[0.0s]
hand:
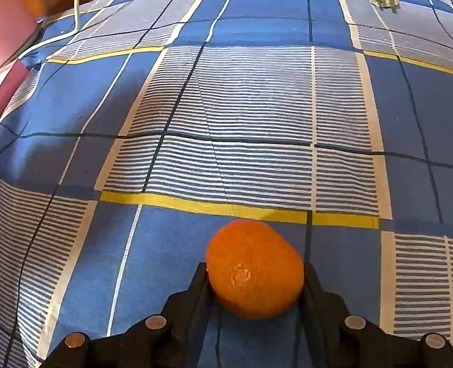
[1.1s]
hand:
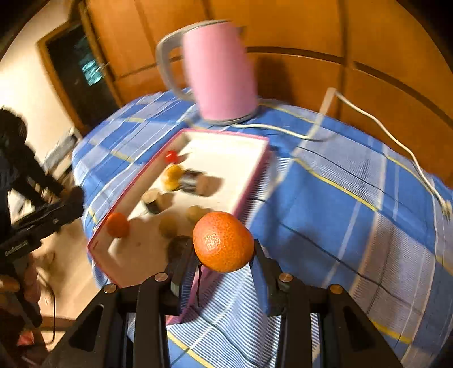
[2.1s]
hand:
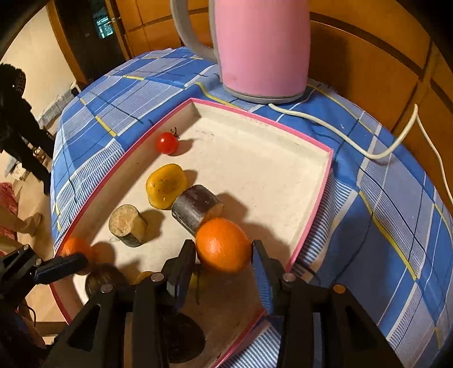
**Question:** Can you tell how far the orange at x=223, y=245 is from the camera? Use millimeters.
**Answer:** 105

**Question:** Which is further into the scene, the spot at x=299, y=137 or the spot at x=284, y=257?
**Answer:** spot at x=299, y=137

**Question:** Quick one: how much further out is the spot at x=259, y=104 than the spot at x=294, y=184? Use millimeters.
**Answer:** 69

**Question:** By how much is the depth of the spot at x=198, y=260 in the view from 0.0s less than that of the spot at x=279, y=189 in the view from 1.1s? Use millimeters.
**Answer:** 108

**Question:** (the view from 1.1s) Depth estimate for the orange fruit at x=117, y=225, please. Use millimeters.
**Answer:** 218

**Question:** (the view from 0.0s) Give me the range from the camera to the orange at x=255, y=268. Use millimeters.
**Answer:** 92

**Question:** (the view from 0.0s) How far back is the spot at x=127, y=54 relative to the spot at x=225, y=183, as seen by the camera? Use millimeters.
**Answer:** 91

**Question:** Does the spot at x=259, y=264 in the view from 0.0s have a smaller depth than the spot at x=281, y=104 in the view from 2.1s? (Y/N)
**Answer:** Y

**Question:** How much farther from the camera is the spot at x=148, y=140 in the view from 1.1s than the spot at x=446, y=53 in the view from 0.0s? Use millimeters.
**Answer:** 234

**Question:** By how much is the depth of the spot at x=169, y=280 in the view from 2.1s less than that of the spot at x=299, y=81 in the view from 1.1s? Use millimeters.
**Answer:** 266

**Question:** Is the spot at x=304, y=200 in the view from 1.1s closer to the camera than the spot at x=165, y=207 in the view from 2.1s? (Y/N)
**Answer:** N

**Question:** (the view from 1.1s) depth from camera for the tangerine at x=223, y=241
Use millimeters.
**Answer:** 94

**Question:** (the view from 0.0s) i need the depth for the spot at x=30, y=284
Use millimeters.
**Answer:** 134

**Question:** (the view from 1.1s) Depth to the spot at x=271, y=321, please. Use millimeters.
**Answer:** 144

